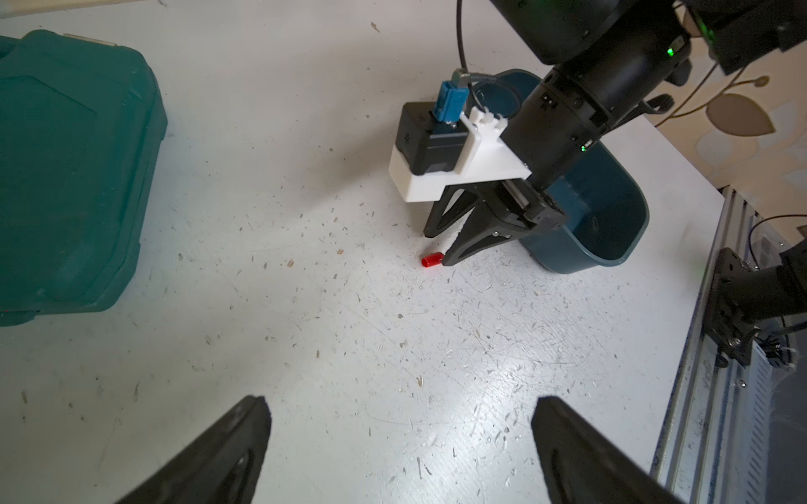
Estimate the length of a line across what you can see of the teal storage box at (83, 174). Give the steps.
True span ~ 18.6 cm
Edge pixels: (83, 39), (83, 311)
Span in the image = 311 - 39 = 272 px
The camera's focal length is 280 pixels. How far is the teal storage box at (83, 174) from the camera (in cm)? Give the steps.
Distance from the camera = focal length * true span / span in the image = 280 * 18.6 / 272 = 19.1 cm
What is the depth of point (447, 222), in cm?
27.1
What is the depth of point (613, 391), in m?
0.307
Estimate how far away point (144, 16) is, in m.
0.296
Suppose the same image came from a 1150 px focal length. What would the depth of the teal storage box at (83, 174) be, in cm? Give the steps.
Distance from the camera = focal length * true span / span in the image = 1150 * 18.6 / 272 = 78.6 cm
